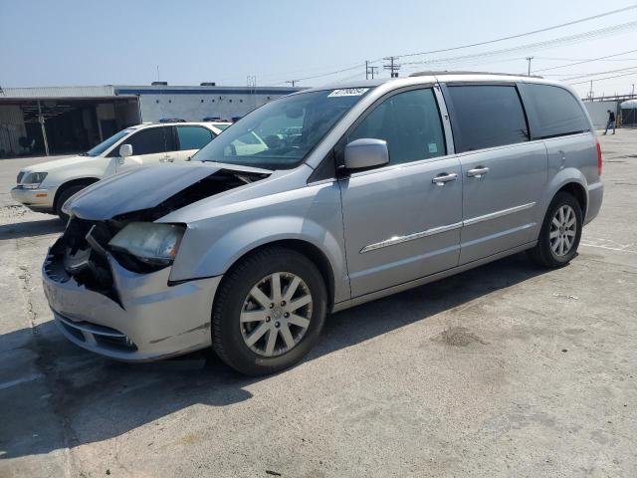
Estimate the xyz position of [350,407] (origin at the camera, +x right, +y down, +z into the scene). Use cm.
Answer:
(19, 97, 295)

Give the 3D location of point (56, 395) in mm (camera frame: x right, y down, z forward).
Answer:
(-1640, 980, 3213)

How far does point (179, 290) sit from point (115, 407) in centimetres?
83

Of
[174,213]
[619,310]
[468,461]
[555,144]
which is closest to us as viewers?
[468,461]

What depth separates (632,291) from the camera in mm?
4613

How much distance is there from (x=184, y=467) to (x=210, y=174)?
67.4 inches

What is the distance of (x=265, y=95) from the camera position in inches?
1689

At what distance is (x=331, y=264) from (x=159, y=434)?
147cm

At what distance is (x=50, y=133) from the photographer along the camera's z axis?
39.4 m

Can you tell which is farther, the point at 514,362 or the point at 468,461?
the point at 514,362

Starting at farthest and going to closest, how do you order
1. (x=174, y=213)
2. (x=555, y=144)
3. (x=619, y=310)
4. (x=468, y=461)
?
(x=555, y=144), (x=619, y=310), (x=174, y=213), (x=468, y=461)

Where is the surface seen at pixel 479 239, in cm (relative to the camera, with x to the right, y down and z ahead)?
(137, 0, 438)

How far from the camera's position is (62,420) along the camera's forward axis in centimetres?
294

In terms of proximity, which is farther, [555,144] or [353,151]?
[555,144]

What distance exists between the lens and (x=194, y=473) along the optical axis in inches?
96.9

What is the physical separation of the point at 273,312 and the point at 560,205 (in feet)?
11.1

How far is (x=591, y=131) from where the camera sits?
5.53m

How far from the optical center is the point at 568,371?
10.7ft

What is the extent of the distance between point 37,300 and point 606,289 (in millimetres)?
5421

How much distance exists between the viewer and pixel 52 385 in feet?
11.0

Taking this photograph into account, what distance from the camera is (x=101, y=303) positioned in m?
3.03

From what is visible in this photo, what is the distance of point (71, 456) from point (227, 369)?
109 cm

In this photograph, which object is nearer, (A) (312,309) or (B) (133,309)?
(B) (133,309)
